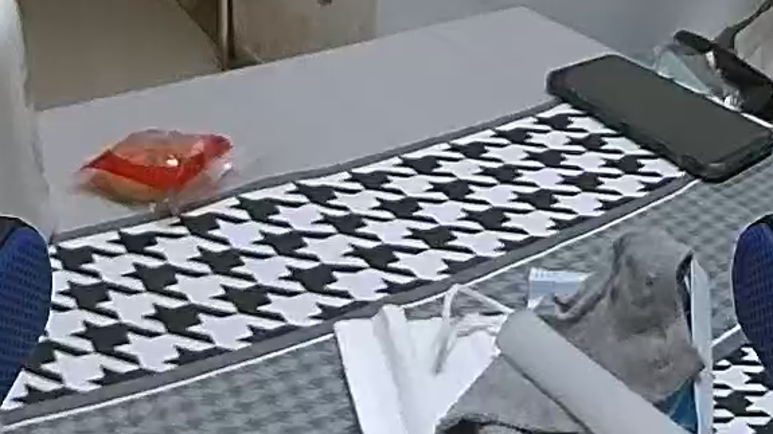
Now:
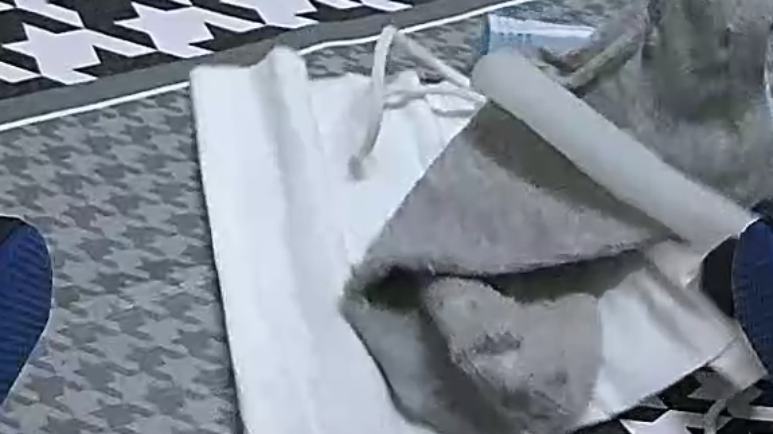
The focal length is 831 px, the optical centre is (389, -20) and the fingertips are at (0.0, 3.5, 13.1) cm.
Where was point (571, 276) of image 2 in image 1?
[554, 427]
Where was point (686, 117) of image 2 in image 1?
[635, 330]
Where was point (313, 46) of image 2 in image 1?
[403, 304]
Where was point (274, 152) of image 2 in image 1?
[389, 366]
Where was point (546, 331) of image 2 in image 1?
out of view
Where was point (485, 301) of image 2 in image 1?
out of view
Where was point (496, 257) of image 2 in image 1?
[520, 419]
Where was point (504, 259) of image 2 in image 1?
[524, 421]
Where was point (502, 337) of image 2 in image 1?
out of view
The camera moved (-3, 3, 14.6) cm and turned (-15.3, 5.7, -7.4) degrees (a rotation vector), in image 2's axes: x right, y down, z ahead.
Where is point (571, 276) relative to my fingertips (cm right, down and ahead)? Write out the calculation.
In image 1: (554, 427)
Lens distortion: large, but it has little effect on this depth
With the camera's turn undone = (554, 427) rotated by (15.3, -5.7, 7.4) degrees = (418, 179)
Parallax in x = 418 - 571 = -153 px
Pixels from centre = 418 - 389 = 29 px
Depth = (focal length * move right - pixels from centre * move ahead) / parallax = (831 * (-3) - 29 * 14.6) / (-153) = (-2493 - 423.4) / (-153) = -2916.4 / (-153) = 19.1 cm
Right of the camera ~ 4.4 cm
Down from the camera ~ 7.2 cm
Offset = (right, down, depth) - fingertips = (4.4, 7.2, 19.1) - (0.0, 3.5, 13.1) = (4.4, 3.7, 6.0) cm
Is that point where the fingertips would close? no
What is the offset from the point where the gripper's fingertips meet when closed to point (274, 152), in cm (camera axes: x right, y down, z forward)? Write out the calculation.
In image 1: (389, 366)
Lens distortion: too large to triangulate
Depth ~ 21.0 cm
Right of the camera ~ -3.0 cm
Down from the camera ~ 4.5 cm
Offset = (right, down, depth) - fingertips = (-3.0, 4.5, 21.0) - (0.0, 3.5, 13.1) = (-3.0, 1.0, 7.9) cm
Is that point where the fingertips would close? no
